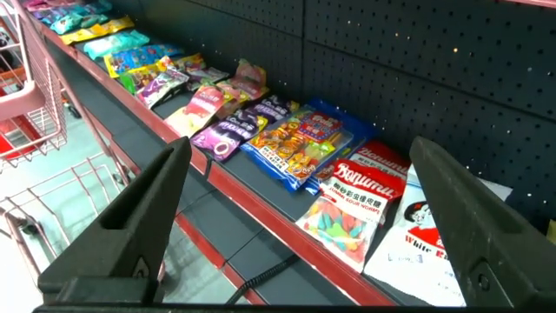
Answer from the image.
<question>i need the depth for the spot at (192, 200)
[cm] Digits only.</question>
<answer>102.9</answer>
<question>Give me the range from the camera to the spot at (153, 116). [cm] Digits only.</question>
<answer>73.8</answer>
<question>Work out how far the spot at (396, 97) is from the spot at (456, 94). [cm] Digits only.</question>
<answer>10.4</answer>
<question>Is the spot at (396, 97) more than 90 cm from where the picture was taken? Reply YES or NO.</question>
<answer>NO</answer>
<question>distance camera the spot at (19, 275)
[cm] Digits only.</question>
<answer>98.3</answer>
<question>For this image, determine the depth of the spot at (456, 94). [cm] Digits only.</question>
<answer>48.3</answer>
